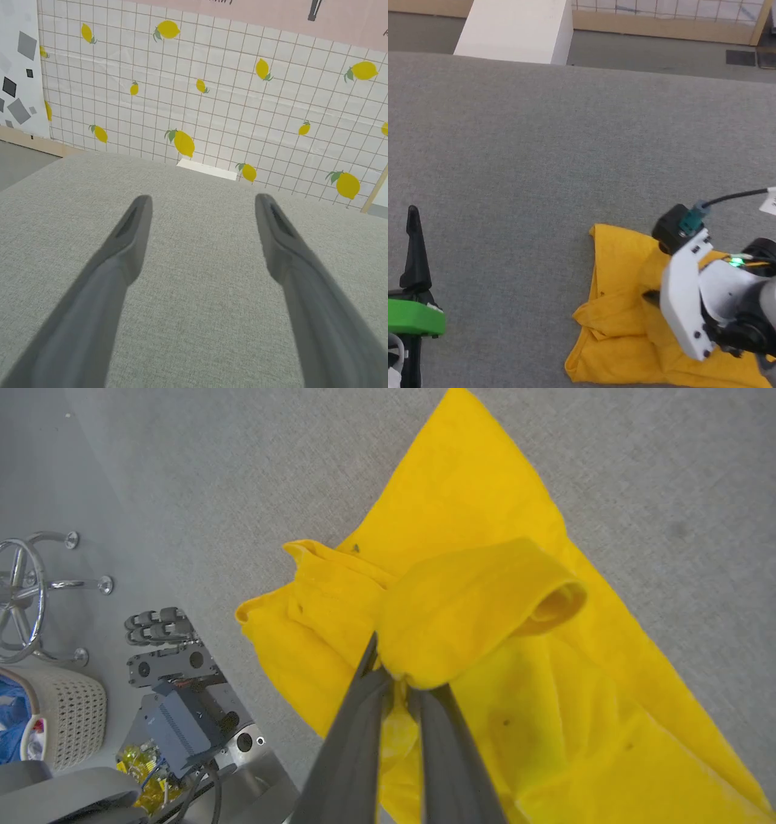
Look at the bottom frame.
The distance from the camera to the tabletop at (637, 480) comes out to 12.9 centimetres.
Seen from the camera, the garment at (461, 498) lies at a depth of 14.6 centimetres.
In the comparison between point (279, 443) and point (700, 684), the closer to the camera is point (700, 684).
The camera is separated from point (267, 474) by 17.4 centimetres.
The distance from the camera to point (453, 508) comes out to 14.7 centimetres.
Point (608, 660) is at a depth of 13.3 centimetres.
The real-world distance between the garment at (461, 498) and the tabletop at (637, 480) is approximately 7.7 centimetres.
